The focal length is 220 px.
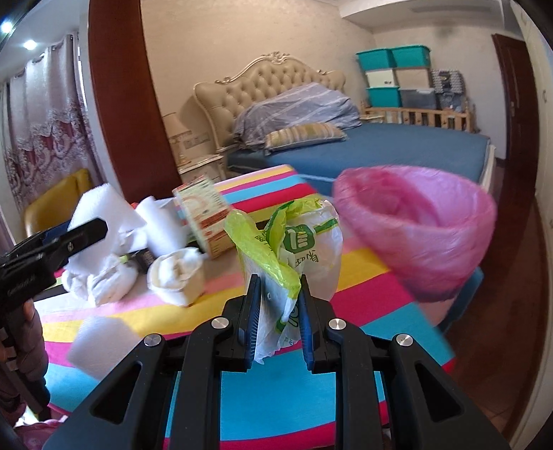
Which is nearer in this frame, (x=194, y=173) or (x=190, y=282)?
(x=190, y=282)

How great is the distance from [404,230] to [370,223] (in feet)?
0.14

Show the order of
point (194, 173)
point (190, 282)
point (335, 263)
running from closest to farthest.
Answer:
1. point (335, 263)
2. point (190, 282)
3. point (194, 173)

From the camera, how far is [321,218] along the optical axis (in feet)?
0.40

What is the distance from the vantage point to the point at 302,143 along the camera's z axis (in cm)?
137.7

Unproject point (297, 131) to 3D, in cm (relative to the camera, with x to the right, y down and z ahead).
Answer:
(14.3, -63.5, 139.6)

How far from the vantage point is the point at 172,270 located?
213 mm

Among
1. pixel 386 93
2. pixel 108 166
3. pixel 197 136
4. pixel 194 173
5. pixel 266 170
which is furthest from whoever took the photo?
pixel 386 93

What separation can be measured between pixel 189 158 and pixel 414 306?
215.7 cm

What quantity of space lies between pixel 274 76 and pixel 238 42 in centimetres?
60.5

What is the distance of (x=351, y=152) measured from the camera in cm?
106.7

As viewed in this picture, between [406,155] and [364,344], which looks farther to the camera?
[406,155]

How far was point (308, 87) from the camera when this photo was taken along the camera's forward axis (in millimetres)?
1892

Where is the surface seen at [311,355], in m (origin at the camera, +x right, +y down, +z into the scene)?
(0.012, 0.044, 0.065)

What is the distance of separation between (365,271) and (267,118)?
176.1 centimetres

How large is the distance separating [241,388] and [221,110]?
85.92 inches

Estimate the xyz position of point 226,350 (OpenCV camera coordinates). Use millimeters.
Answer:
(-17, 43, 65)

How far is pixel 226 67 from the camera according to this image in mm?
1831

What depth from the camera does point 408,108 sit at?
7.976 feet

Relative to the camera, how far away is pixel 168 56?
1488 millimetres

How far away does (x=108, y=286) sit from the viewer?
21.0 cm

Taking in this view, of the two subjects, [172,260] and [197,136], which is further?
[197,136]

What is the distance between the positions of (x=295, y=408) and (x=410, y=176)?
0.40 metres
